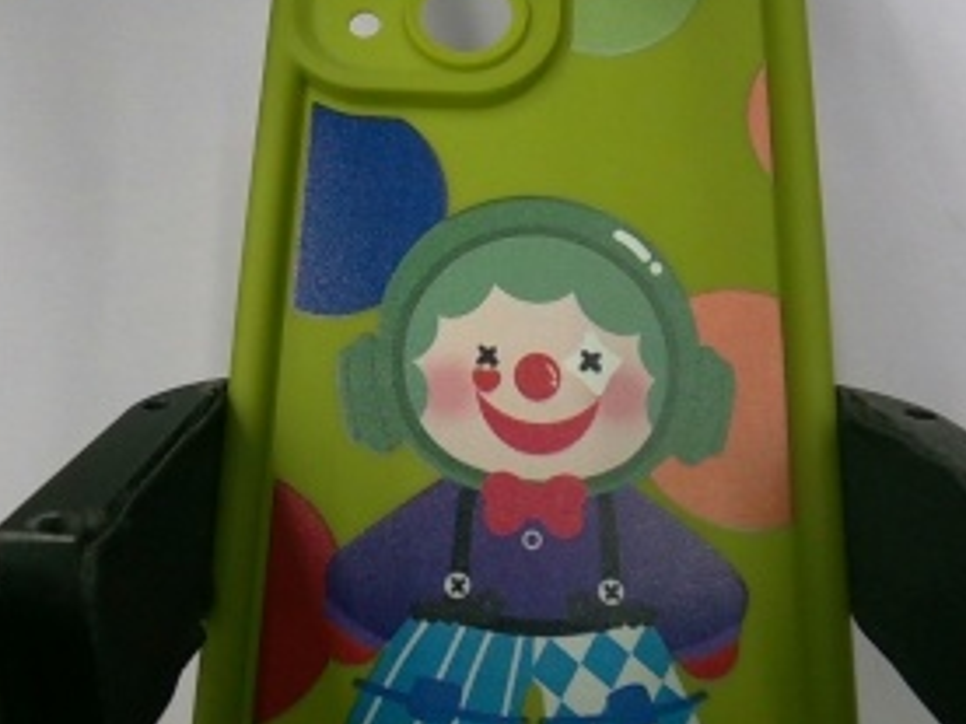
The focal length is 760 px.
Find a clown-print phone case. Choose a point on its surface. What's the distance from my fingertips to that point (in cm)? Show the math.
Where the fingertips would meet: pixel (507, 411), depth ≈ 11.2 cm
Clown-print phone case: pixel (533, 575), depth ≈ 7.9 cm
Forward = object depth - fingertip depth = 7.9 - 11.2 = -3.3 cm
Right of the fingertips ≈ 0.0 cm
Down from the fingertips ≈ 1.5 cm
Total distance = sqrt(forward^2 + right^2 + down^2) = sqrt((-3.3)^2 + 0.0^2 + 1.5^2) = 3.6 cm
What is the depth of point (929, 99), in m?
0.194
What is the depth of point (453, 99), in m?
0.090
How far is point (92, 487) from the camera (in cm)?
6.5
